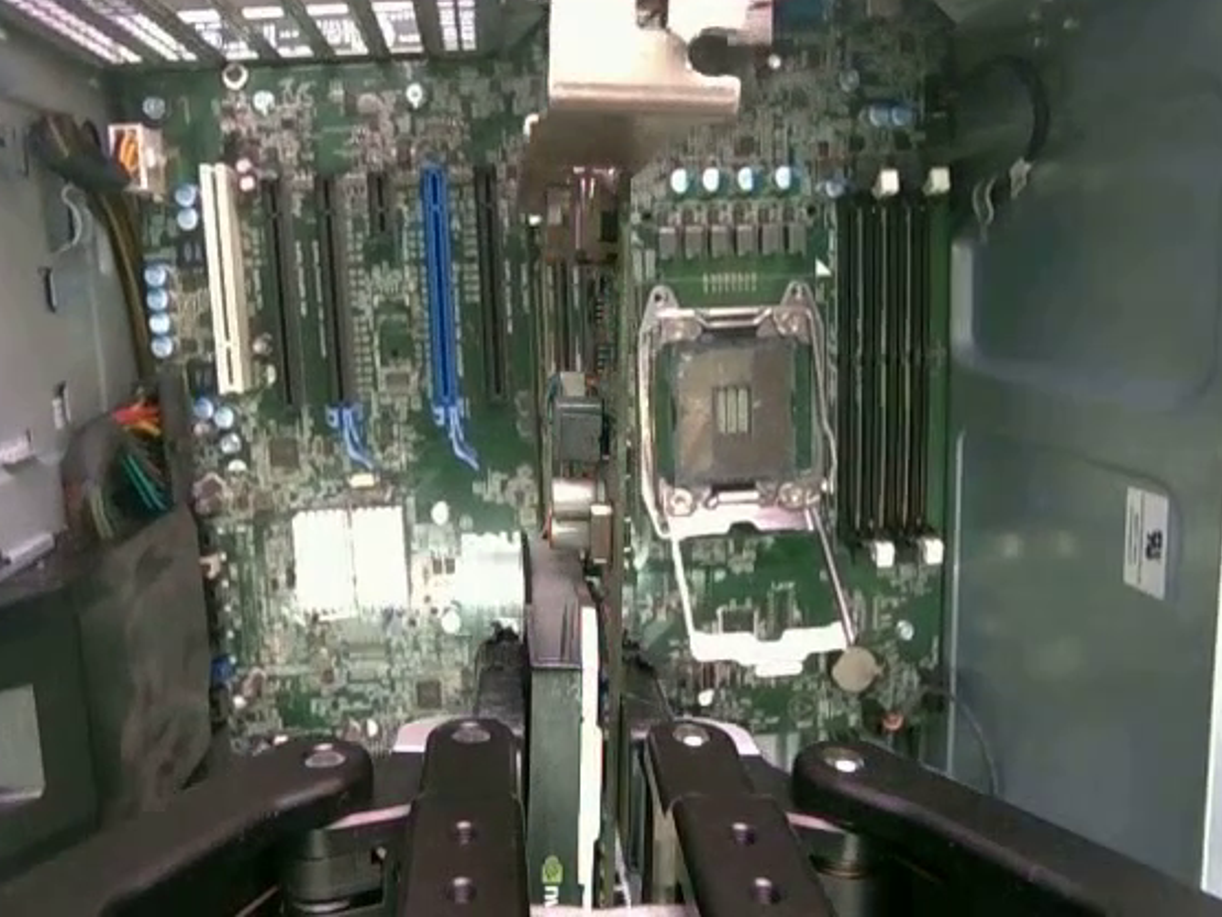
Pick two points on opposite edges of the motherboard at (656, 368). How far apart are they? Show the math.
Physical size ≈ 30.5 cm
Endpoints: (194, 419), (946, 337)
Size in pixels = √((946 - 194)² + (419 - 337)²) = 756 px
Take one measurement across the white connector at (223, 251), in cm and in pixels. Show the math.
Physical size ≈ 8.4 cm
Endpoints: (216, 166), (236, 392)
Size in pixels = √((236 - 216)² + (392 - 166)²) = 227 px
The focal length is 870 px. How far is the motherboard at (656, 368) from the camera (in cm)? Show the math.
Distance = focal length · physical size / size in pixels = 870 · 30.5 / 756 = 35.1 cm
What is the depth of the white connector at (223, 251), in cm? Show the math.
Distance = focal length · physical size / size in pixels = 870 · 8.4 / 227 = 32.2 cm
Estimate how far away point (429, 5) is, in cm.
27.0
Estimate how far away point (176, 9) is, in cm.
26.5
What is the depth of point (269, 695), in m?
0.363
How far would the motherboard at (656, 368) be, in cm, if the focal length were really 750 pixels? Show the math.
Distance = focal length · physical size / size in pixels = 750 · 30.5 / 756 = 30.3 cm
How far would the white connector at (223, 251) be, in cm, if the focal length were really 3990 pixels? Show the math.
Distance = focal length · physical size / size in pixels = 3990 · 8.4 / 227 = 147.6 cm
